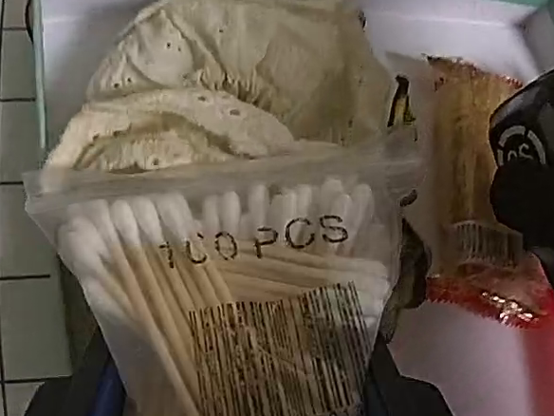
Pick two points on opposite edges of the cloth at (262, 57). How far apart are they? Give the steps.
True span ~ 7.5 cm
Edge pixels: (124, 33), (391, 81)
Apparent span = sqrt((391 - 124)**2 + (81 - 33)**2) = 271 px
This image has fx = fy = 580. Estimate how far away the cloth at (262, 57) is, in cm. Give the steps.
Depth = focal length * true span / apparent span = 580 * 7.5 / 271 = 16.1 cm
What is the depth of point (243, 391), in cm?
9.9
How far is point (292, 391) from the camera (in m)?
0.099
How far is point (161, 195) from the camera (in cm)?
11.8
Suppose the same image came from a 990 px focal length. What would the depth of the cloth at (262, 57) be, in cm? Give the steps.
Depth = focal length * true span / apparent span = 990 * 7.5 / 271 = 27.4 cm
